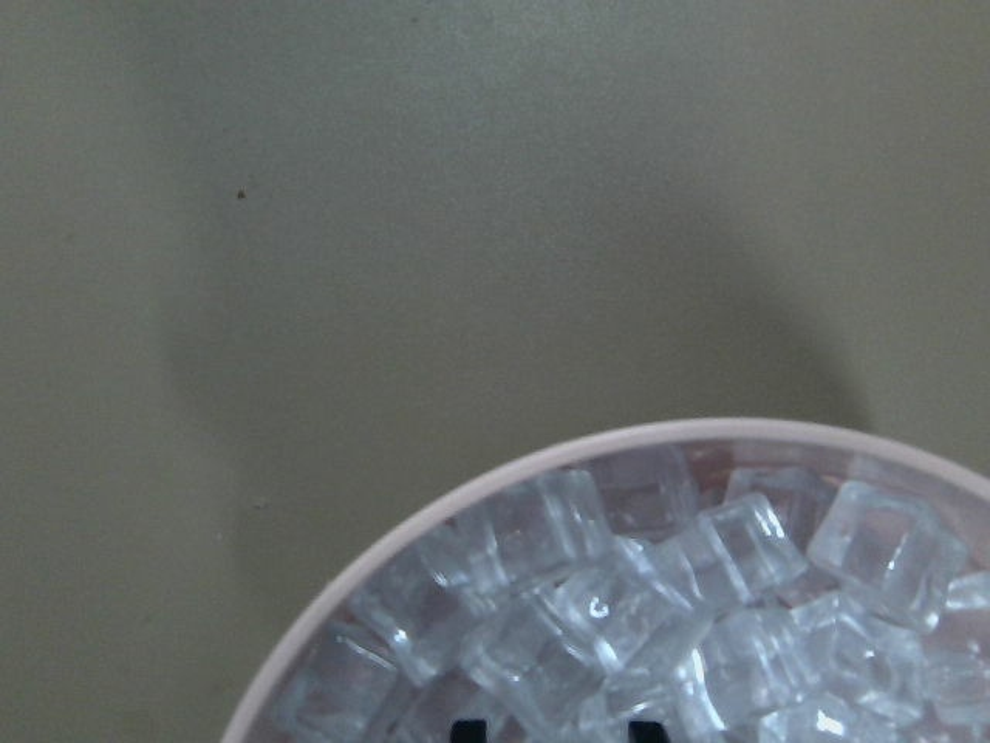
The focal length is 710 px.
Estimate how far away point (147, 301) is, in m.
0.22
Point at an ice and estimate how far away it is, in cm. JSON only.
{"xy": [885, 542], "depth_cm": 16.4}
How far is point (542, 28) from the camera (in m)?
0.22
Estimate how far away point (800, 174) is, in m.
0.22
